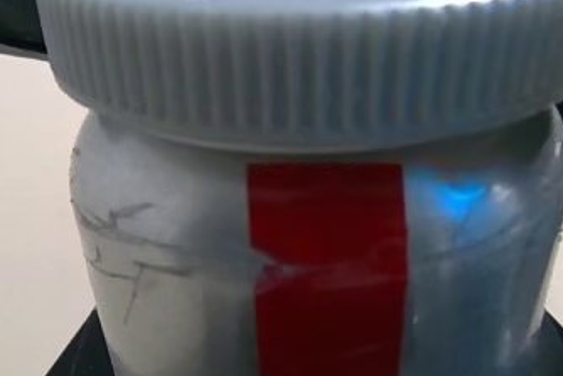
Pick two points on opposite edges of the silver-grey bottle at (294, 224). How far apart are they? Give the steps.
Actual span ≈ 5.2 cm
Edge pixels: (80, 224), (560, 224)
Span in the image = 560 - 80 = 480 px
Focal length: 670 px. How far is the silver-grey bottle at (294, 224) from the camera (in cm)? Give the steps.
Depth = focal length × actual span / span in the image = 670 × 5.2 / 480 = 7.3 cm
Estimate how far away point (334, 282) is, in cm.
6.4
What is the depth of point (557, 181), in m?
0.07
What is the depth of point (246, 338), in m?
0.07
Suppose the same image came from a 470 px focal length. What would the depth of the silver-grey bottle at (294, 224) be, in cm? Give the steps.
Depth = focal length × actual span / span in the image = 470 × 5.2 / 480 = 5.1 cm
